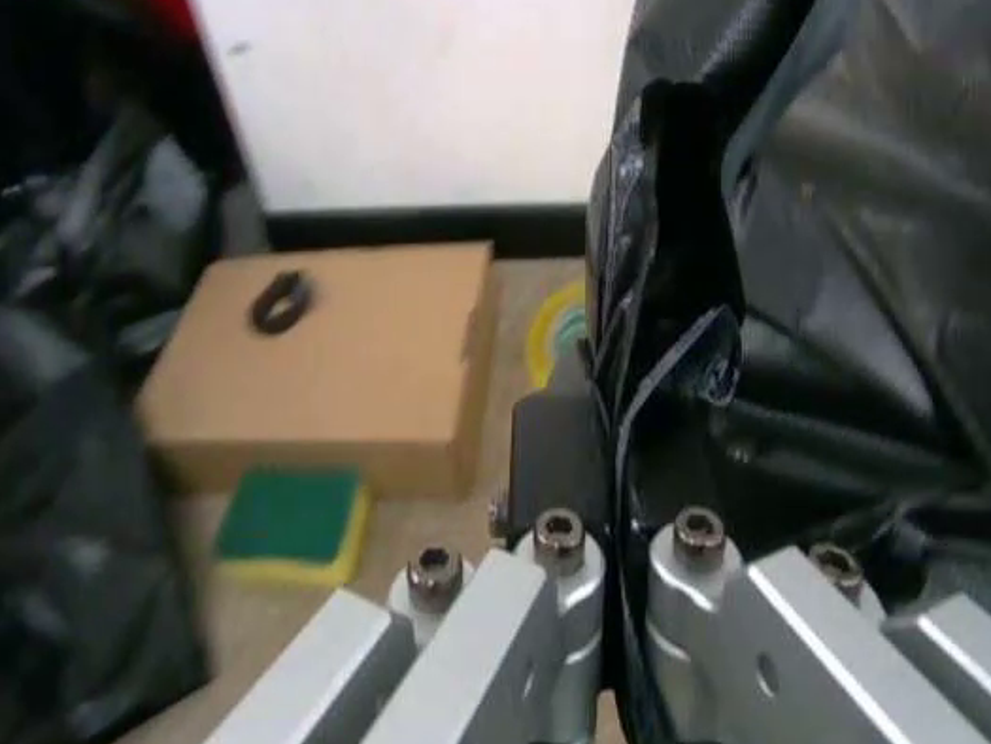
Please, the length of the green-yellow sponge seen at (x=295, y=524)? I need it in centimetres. 11.4 cm
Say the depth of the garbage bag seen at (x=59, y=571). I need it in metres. 0.418 m
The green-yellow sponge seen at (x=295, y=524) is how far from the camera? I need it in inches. 18.7 in
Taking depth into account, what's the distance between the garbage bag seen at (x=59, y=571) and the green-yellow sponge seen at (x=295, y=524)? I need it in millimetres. 153 mm
